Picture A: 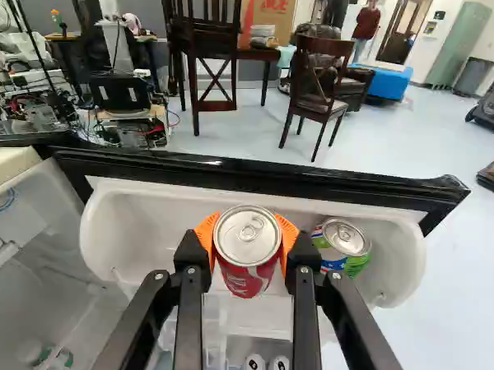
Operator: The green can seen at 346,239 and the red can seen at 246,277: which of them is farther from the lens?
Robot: green can
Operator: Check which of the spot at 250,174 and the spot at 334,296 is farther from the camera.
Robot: spot at 250,174
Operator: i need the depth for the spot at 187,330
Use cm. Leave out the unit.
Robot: 9.1
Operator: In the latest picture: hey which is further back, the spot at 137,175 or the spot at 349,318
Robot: spot at 137,175
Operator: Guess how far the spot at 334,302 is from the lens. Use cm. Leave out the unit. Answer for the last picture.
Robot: 11.0
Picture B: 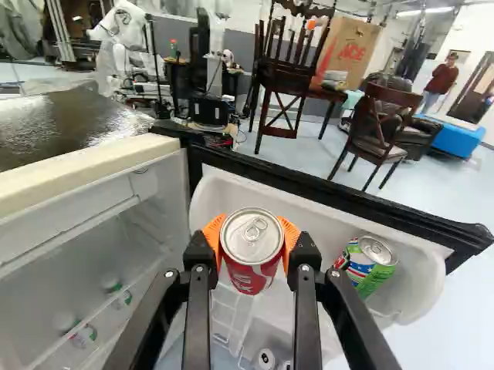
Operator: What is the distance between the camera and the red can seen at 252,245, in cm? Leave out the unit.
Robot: 16.9
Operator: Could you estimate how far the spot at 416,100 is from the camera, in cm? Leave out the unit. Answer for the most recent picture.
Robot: 123.6
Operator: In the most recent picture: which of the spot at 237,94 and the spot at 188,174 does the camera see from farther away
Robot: spot at 237,94
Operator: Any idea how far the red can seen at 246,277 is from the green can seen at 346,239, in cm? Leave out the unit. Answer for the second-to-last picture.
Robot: 12.4
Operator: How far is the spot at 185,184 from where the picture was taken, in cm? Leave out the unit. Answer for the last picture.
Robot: 37.7
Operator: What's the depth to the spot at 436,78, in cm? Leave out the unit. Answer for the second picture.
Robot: 464.1
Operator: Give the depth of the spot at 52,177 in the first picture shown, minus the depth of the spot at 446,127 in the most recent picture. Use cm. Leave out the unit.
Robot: -263.4
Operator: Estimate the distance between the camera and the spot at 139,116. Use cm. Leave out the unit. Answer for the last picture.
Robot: 37.0
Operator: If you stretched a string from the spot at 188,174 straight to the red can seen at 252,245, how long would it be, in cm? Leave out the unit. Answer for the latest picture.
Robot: 25.0
